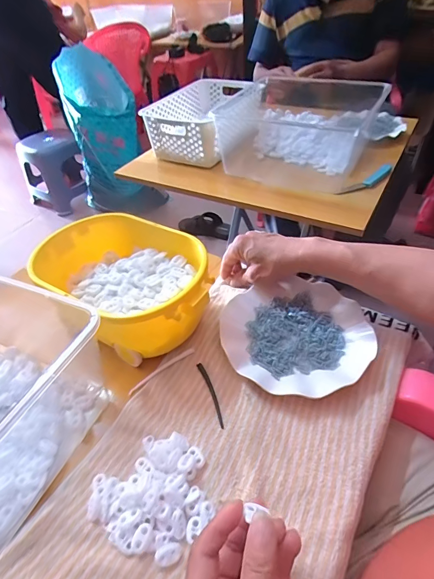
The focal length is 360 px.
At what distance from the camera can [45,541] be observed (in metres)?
0.327

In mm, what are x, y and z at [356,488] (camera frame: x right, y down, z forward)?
(133, 189, 338)

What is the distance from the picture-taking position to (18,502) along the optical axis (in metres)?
0.336

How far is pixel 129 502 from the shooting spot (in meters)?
0.327

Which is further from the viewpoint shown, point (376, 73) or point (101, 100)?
point (101, 100)

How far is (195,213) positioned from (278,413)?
1.234 m

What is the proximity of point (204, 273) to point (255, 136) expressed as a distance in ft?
1.937

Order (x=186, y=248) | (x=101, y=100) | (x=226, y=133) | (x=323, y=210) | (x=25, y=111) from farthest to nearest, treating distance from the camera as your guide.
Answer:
(x=25, y=111) → (x=101, y=100) → (x=226, y=133) → (x=323, y=210) → (x=186, y=248)

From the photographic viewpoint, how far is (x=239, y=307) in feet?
1.601

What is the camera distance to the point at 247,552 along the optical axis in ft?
0.778

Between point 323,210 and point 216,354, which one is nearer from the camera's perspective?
point 216,354

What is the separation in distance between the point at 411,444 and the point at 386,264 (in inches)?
8.15

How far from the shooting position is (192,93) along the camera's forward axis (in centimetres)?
100.3

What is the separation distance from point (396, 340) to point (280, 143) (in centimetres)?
58.5

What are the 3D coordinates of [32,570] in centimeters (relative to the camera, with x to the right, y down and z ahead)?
(-16.1, 24.4, 30.9)

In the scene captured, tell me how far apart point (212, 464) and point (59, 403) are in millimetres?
184

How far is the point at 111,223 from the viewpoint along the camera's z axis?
0.524 metres

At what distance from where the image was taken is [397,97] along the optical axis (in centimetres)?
115.3

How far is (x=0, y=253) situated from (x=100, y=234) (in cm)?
150.0

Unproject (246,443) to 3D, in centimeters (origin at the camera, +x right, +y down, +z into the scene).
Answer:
(3.1, 16.0, 37.0)

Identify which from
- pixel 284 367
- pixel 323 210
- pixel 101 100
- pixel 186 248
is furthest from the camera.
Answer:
pixel 101 100

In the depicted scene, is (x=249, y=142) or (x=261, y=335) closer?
(x=261, y=335)

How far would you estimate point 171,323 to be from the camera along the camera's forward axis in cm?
40.0
